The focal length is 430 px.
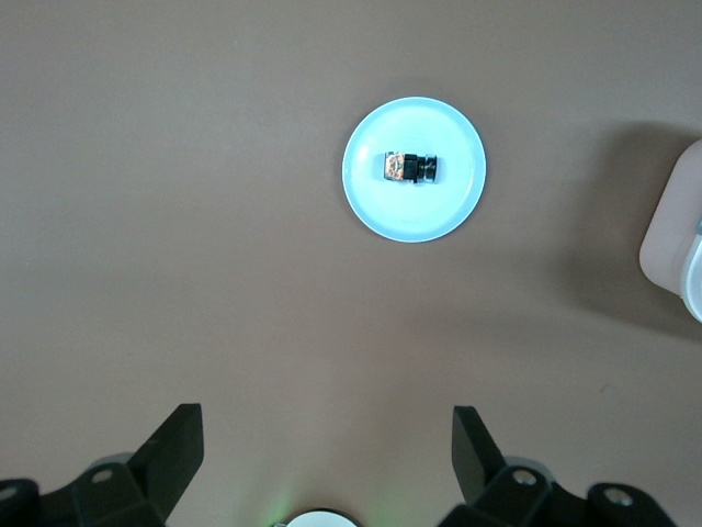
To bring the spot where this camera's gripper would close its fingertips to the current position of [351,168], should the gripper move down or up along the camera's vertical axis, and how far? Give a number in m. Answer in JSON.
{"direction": "up", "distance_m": 0.195}

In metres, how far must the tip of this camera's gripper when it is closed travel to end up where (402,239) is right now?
0.43

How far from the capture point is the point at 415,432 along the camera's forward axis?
2.114 feet

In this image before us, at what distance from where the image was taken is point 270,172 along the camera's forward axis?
589mm

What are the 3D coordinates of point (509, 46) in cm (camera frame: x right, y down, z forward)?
(19.4, -27.8, 52.9)

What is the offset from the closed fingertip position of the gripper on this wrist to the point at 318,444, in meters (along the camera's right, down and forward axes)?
(-0.046, 0.213, 0.500)

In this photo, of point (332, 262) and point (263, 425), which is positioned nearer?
point (332, 262)

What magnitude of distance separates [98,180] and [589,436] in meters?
0.81

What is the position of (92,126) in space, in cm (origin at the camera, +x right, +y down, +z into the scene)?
(-37.3, -20.1, 60.0)

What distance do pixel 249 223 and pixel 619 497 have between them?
56.4cm

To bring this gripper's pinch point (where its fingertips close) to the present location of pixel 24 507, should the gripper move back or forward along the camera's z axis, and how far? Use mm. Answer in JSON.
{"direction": "back", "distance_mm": 69}

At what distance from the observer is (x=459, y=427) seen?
141mm

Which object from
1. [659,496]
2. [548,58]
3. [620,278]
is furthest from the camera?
[659,496]

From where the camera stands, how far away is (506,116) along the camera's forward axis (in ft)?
1.79

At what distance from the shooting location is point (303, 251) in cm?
60.6

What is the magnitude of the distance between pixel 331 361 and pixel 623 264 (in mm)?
427

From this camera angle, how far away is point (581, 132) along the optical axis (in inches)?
21.28

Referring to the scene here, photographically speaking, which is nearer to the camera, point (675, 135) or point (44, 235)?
point (675, 135)

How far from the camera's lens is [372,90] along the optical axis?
0.56 m

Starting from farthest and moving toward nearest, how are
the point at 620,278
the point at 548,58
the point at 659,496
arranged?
the point at 659,496, the point at 620,278, the point at 548,58

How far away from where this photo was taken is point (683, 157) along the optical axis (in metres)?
0.51

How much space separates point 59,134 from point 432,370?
0.64m

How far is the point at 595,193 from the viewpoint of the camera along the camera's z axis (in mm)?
553

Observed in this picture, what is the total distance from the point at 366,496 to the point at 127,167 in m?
0.62

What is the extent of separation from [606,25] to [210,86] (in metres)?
0.51

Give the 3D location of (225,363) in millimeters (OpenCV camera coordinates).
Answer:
(-198, 147, 652)

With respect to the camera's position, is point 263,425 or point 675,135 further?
point 263,425
